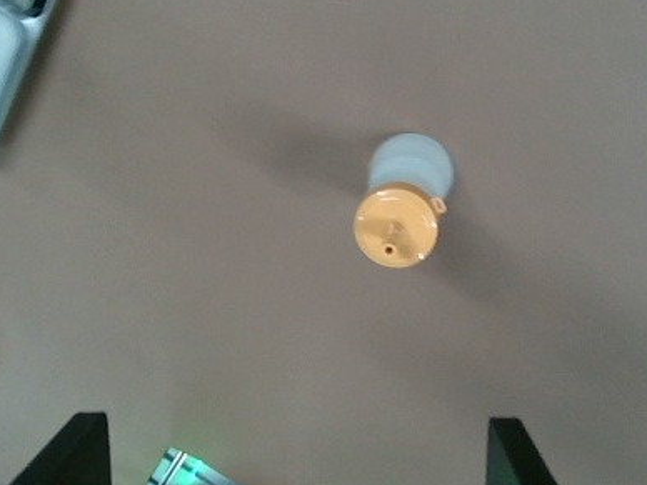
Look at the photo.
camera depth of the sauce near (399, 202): 16in
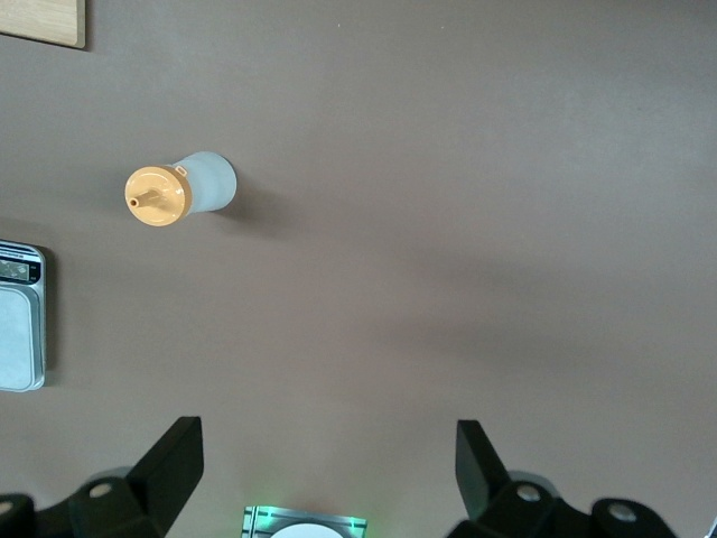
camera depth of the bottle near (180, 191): 15in
